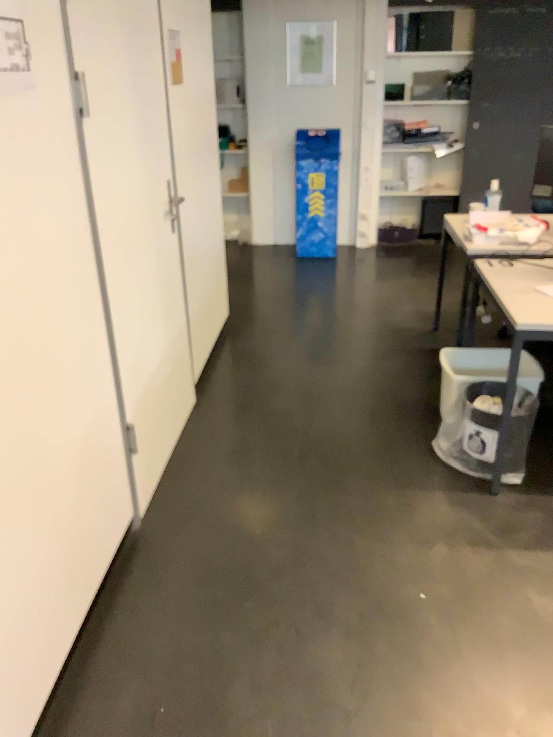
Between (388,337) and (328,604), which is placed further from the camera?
(388,337)

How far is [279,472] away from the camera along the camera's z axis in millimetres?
2660

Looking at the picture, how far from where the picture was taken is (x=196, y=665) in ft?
5.87

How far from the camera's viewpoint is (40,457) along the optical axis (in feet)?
5.14

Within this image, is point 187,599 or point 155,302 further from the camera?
point 155,302

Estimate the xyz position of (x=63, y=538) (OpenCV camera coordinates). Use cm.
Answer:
(-59, 49, 172)

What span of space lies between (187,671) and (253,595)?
0.33 meters

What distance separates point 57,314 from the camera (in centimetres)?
165

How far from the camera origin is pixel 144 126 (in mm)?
2398

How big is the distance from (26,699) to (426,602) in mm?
1185

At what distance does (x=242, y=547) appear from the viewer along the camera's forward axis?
2.24 meters

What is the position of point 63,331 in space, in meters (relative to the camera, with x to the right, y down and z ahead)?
(-0.57, -0.08, 1.69)

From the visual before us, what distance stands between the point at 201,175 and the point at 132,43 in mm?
1233

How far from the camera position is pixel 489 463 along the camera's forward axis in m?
2.53

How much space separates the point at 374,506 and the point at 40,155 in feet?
5.56

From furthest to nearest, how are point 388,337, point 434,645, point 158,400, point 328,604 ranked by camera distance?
point 388,337 > point 158,400 > point 328,604 > point 434,645

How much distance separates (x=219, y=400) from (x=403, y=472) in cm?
108

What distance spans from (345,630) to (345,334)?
240cm

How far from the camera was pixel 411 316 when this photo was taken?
4.32m

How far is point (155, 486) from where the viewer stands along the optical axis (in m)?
2.57

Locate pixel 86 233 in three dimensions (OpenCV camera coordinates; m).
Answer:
(-0.56, -0.38, 1.84)

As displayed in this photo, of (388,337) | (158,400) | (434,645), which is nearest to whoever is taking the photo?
(434,645)

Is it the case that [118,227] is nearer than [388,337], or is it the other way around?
[118,227]
